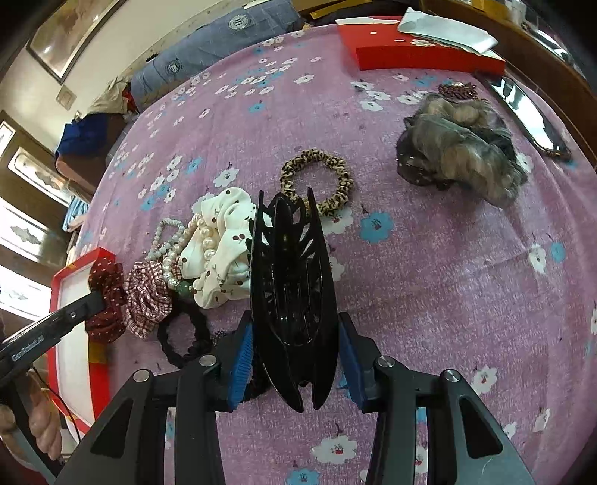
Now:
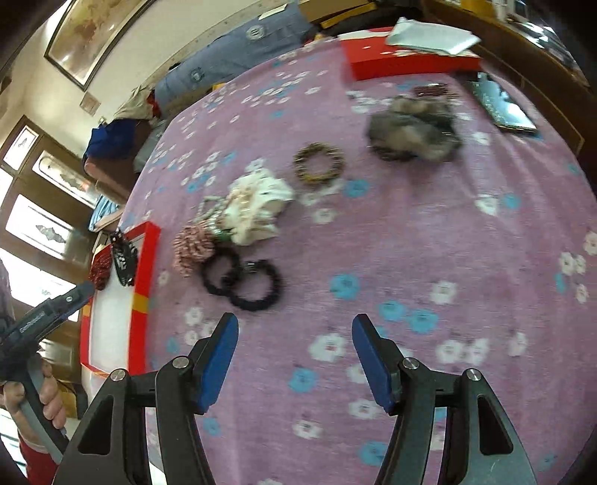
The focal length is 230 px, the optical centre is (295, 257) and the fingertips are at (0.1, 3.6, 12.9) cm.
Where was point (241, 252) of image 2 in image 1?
[210, 314]
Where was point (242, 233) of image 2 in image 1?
[207, 294]
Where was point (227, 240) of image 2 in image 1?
[188, 296]
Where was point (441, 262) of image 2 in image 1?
[483, 343]
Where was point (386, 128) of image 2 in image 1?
[439, 143]
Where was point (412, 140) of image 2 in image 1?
[477, 168]
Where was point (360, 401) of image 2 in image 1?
out of view
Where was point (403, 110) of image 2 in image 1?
[446, 117]
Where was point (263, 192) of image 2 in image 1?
[236, 233]
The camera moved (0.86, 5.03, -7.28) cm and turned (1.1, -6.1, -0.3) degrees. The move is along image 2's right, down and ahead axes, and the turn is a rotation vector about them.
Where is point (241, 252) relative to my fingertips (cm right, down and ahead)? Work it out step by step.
In image 1: (210, 314)
Lens distortion: small
With the camera's turn undone = (210, 314) rotated by (-1.1, 6.1, 0.3) degrees = (236, 316)
Parallax in y = 316 - 252 = 64 px
Pixels from centre = 316 - 257 = 59 px
Depth = (focal length * move down - pixels from centre * move ahead) / parallax = (230 * 5.03 - 59 * (-7.28)) / 64 = (1156.9 - (-429.52)) / 64 = 1586.42 / 64 = 24.8 cm
Right of the camera = (x - centre x) * depth / focal length = (241 - 295) * 24.8 / 230 = -5.8 cm
Down from the camera = (y - centre y) * depth / focal length = (252 - 257) * 24.8 / 230 = -0.5 cm
Offset = (right, down, depth) - fingertips = (-5.8, -0.5, 24.8) - (0.1, 3.6, 12.9) = (-5.9, -4.1, 11.9) cm
If I closed now, would that point be between the fingertips? no
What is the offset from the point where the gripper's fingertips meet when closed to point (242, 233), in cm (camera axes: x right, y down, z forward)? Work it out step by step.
In image 1: (207, 294)
Lens distortion: small
With the camera's turn undone = (207, 294) rotated by (-1.1, 6.1, 0.3) degrees = (234, 297)
Parallax in y = 297 - 233 = 64 px
Pixels from centre = 297 - 257 = 40 px
Depth = (focal length * move down - pixels from centre * move ahead) / parallax = (230 * 5.03 - 40 * (-7.28)) / 64 = (1156.9 - (-291.2)) / 64 = 1448.1 / 64 = 22.6 cm
Right of the camera = (x - centre x) * depth / focal length = (242 - 295) * 22.6 / 230 = -5.2 cm
Down from the camera = (y - centre y) * depth / focal length = (233 - 257) * 22.6 / 230 = -2.4 cm
Offset = (right, down, depth) - fingertips = (-5.2, -2.4, 22.6) - (0.1, 3.6, 12.9) = (-5.3, -6.0, 9.7) cm
If I closed now, would that point be between the fingertips? no
